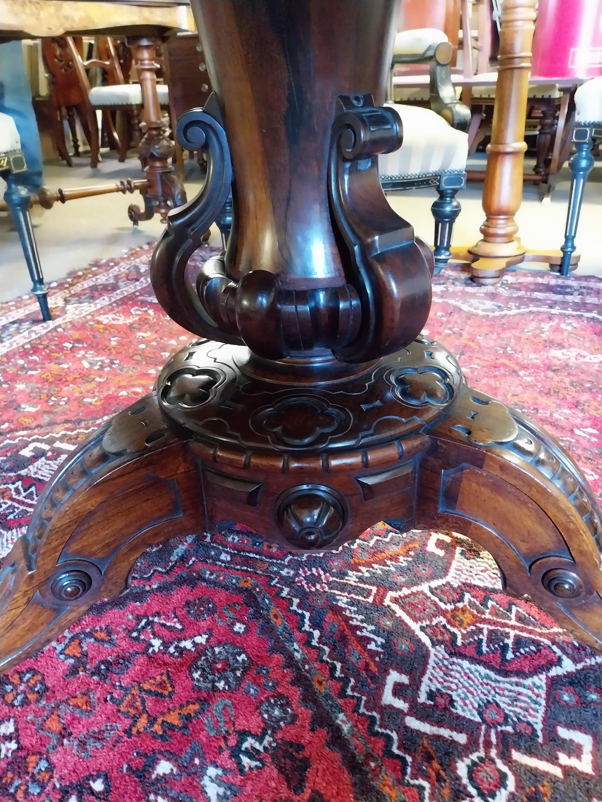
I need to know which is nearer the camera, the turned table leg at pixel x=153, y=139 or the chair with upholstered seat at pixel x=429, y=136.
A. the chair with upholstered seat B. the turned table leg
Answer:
A
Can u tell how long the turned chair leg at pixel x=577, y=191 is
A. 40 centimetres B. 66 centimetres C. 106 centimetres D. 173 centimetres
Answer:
A
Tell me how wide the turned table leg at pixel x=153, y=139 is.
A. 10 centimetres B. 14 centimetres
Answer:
A
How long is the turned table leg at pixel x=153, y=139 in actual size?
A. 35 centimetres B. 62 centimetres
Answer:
B
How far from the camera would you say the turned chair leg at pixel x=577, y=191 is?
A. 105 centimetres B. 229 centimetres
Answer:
B
